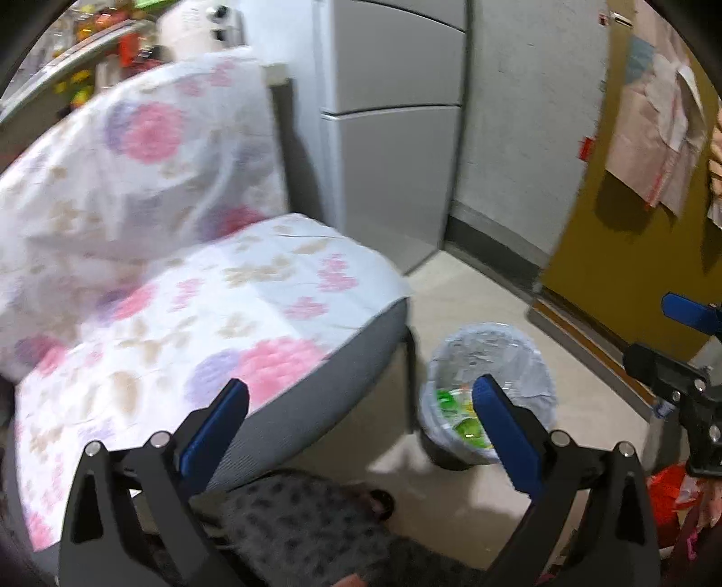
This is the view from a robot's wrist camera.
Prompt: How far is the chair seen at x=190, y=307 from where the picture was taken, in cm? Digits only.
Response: 33.2

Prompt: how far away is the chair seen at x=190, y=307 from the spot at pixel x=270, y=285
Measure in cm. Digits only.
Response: 12.2

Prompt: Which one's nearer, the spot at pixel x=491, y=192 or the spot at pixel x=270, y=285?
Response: spot at pixel x=270, y=285

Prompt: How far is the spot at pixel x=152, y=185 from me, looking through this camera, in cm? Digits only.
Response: 31.9

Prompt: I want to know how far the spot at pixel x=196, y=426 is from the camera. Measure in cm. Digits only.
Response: 7.1

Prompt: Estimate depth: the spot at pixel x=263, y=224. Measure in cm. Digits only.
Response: 46.1

